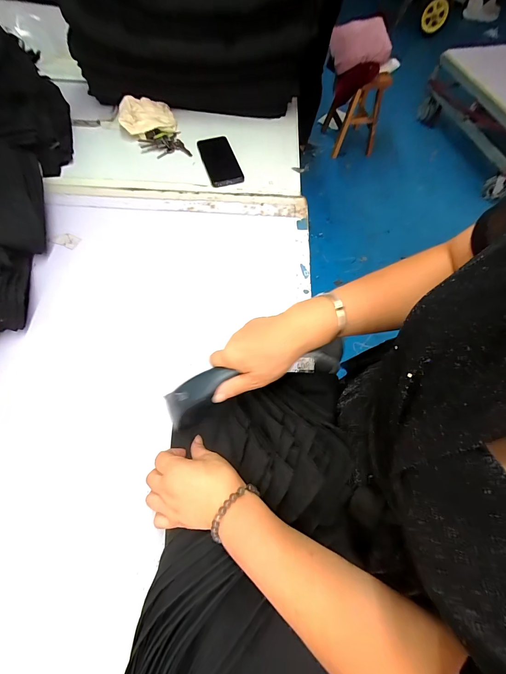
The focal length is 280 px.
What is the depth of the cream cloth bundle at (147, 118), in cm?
69.4
